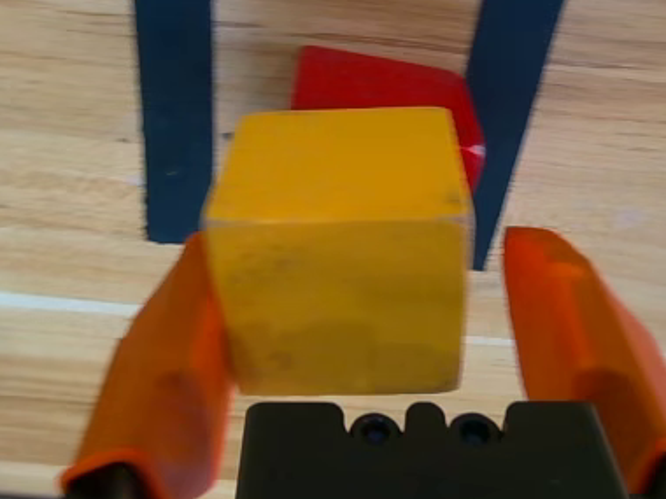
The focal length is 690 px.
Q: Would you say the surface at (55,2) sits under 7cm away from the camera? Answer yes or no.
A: No.
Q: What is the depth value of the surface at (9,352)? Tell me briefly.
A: The surface at (9,352) is at a depth of 23.8cm.
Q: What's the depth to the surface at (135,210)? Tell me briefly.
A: The surface at (135,210) appears at a camera distance of 19.9cm.
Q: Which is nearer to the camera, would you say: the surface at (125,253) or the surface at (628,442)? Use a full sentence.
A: Between the surface at (125,253) and the surface at (628,442), the one more in the foreground is the surface at (628,442).
